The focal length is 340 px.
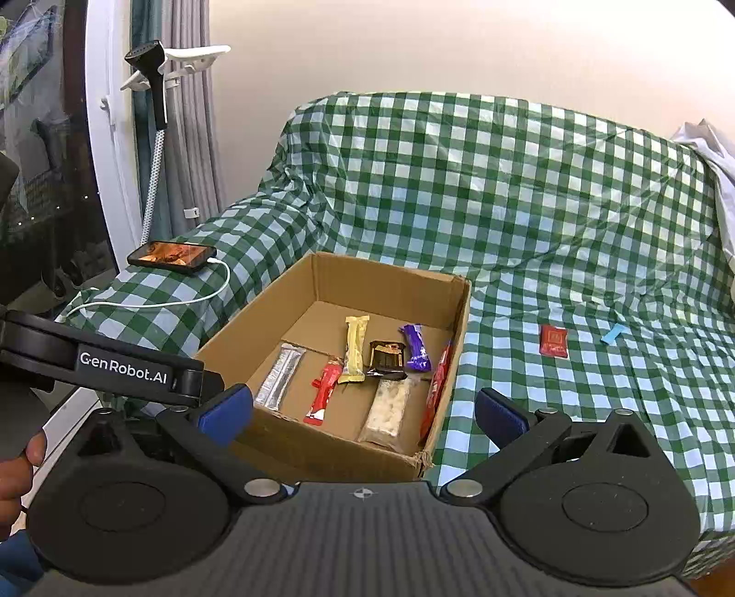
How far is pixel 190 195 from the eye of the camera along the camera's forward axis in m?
0.906

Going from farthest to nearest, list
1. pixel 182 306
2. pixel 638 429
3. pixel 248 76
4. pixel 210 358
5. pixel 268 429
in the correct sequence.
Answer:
pixel 248 76, pixel 182 306, pixel 210 358, pixel 268 429, pixel 638 429

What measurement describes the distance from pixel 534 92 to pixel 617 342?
0.677m

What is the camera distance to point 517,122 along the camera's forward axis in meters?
0.668

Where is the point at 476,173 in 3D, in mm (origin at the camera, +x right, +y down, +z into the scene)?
(261, -313, 730)

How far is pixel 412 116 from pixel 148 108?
77.8 centimetres

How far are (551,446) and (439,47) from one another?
100.6 centimetres

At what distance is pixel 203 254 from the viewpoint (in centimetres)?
50.9

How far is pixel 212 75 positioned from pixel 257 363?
107.1 cm

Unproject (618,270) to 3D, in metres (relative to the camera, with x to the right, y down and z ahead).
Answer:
(0.625, -0.092, 0.677)

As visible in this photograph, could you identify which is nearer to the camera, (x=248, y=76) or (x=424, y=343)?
(x=424, y=343)

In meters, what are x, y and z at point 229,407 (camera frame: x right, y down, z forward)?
(-0.046, 0.034, 0.107)

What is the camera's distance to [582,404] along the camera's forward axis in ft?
1.475

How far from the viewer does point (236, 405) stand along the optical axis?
11.1 cm

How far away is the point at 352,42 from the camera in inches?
30.66

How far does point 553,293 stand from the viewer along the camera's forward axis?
71.3 cm

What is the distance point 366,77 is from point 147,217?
72.9cm

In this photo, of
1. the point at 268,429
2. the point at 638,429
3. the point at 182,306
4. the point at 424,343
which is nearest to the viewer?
the point at 638,429

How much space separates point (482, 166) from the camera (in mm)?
721

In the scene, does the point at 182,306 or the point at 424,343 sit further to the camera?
the point at 424,343

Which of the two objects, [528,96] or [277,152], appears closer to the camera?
[528,96]

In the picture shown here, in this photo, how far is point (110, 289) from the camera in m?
0.414
